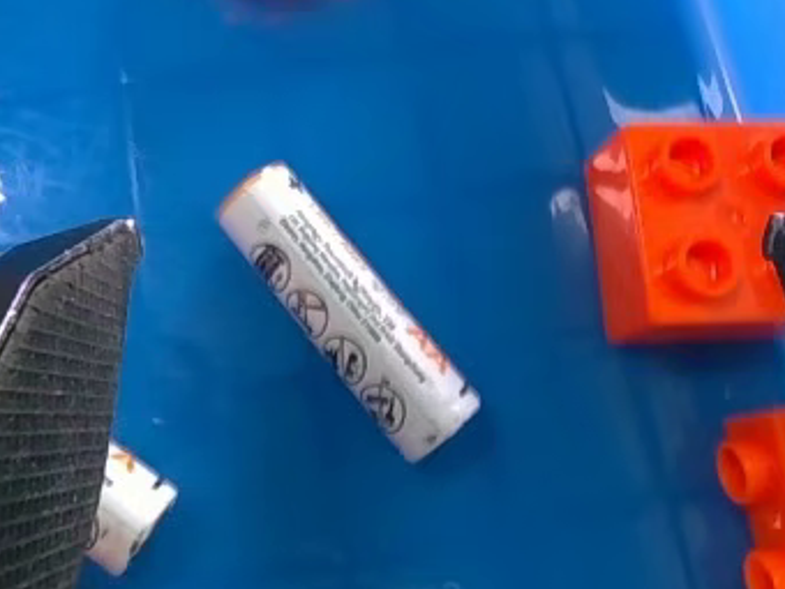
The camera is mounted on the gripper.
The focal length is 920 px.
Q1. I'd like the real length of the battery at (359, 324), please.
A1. 4.4 cm

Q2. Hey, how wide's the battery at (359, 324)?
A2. 1.2 cm

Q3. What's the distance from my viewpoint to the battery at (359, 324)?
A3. 12.3 cm

